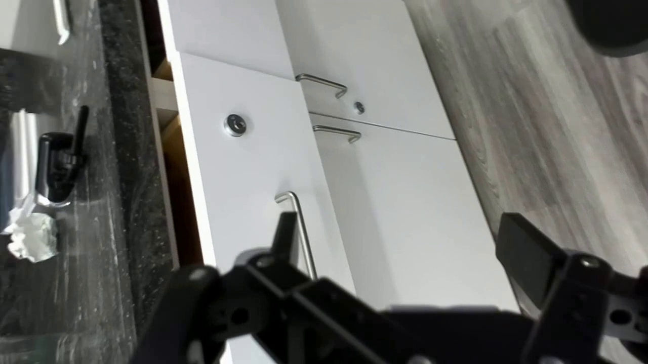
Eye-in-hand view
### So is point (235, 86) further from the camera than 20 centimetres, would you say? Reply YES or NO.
YES

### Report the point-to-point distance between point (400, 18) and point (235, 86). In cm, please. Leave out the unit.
74.1

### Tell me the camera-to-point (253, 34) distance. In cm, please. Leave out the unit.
47.6

